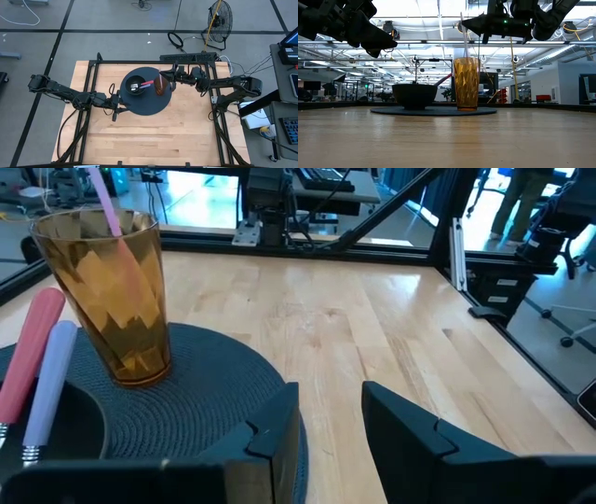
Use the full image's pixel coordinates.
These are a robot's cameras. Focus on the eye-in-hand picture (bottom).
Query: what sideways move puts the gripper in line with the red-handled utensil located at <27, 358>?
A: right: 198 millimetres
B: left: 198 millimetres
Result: B
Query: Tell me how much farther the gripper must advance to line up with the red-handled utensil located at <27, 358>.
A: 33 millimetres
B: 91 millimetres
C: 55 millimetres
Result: B
